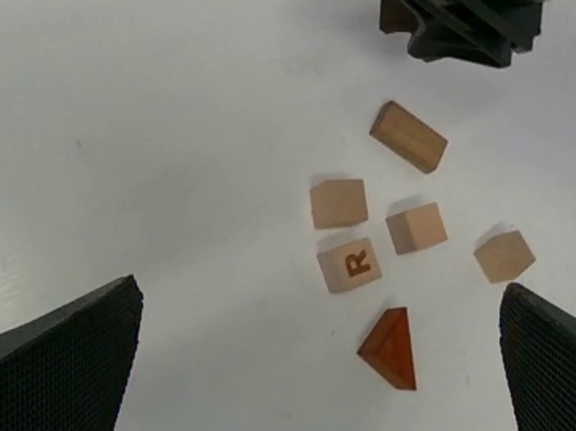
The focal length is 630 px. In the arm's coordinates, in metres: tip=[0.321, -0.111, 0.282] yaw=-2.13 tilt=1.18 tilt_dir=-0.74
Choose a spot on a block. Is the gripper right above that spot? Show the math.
Block: pixel (398, 128)
Where the gripper would land: (154, 346)
Error right in the image ≈ 0.167 m
Error up in the image ≈ 0.172 m
Image right, in the arm's axes = (cos(yaw), sin(yaw)) = (cos(-2.13), sin(-2.13)) = (-0.531, -0.848)
Image up, in the arm's axes = (-sin(yaw), cos(yaw)) = (0.848, -0.531)
Move = error right · image right + error up · image up = 0.167 · (-0.531, -0.848) + 0.172 · (0.848, -0.531) = (0.057, -0.233) m
New position = tip + move = (0.321, -0.111) + (0.057, -0.233) = (0.378, -0.344) m
Distance to move = √(0.057² + (-0.233)²) = 0.240 m
Lined up (within 0.02 m)? 0.240 ≥ 0.02, so no
